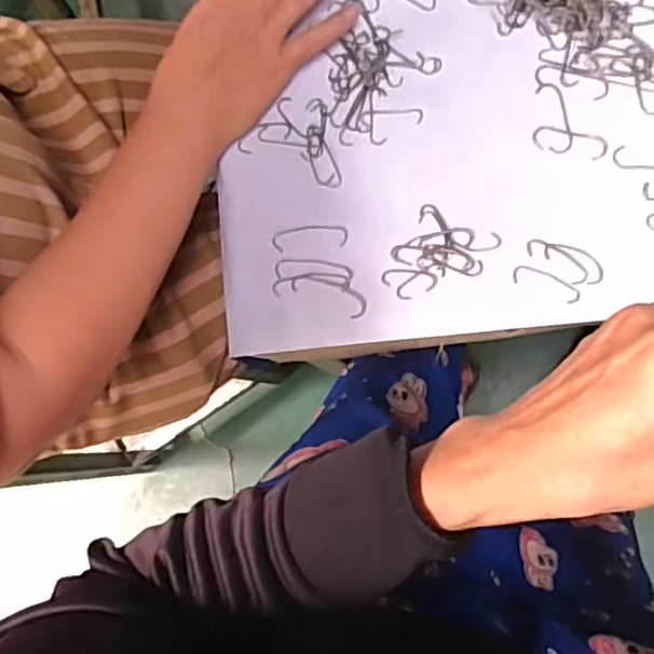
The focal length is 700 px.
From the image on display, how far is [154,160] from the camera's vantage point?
415 millimetres

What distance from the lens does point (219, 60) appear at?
440 mm

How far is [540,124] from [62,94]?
38.0 cm

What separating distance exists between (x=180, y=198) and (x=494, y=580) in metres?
0.355

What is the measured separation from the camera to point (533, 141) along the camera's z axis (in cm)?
44.9

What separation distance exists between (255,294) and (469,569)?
0.848 ft

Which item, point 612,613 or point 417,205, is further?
point 612,613

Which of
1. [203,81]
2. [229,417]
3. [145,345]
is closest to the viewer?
[203,81]

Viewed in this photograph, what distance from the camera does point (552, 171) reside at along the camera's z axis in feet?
1.459

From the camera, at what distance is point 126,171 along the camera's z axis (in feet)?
1.348

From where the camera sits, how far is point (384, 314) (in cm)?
44.5

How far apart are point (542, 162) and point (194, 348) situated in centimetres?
27.7

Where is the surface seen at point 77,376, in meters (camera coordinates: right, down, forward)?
(-0.134, 0.026, 0.375)

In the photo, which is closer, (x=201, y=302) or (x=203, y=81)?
(x=203, y=81)

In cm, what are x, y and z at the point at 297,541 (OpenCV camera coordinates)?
(-1.3, 9.2, 30.1)

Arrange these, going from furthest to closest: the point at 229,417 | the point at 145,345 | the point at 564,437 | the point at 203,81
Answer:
the point at 229,417 → the point at 145,345 → the point at 203,81 → the point at 564,437

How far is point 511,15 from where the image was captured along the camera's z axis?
45.9cm

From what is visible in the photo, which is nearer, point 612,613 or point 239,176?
point 239,176

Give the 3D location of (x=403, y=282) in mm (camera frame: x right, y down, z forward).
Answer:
(48, -29, 446)

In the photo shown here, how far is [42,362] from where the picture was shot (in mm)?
359

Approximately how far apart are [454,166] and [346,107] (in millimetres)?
83

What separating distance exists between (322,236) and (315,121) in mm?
80

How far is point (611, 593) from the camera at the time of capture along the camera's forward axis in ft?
1.839
